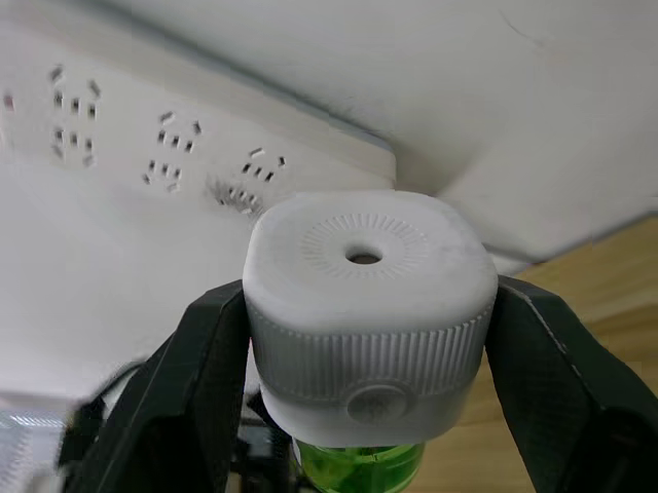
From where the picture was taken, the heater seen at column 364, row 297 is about 7.7 cm away.
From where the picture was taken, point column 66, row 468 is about 13.9 cm away.
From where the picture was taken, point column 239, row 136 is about 17.5 cm away.
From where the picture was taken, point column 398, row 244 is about 9.3 cm away.
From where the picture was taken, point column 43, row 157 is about 18.3 cm away.
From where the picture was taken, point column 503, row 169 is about 23.3 cm away.
